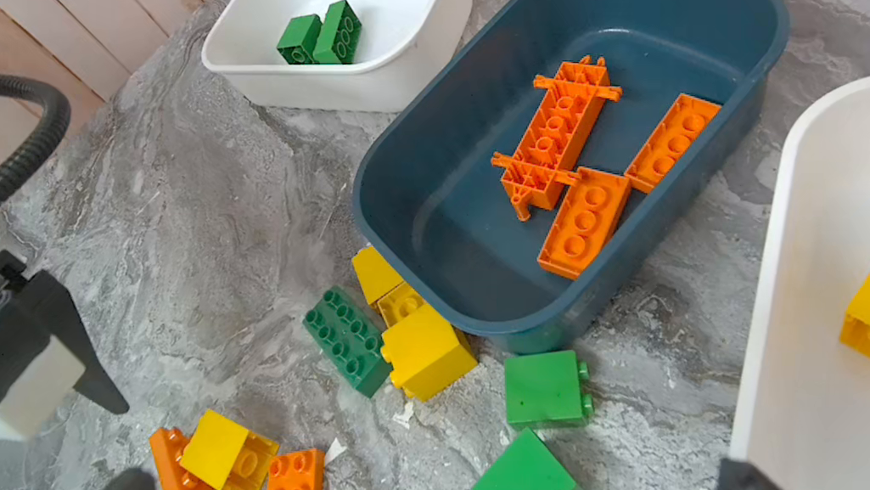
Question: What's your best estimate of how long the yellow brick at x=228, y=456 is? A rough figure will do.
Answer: Approx. 5 centimetres.

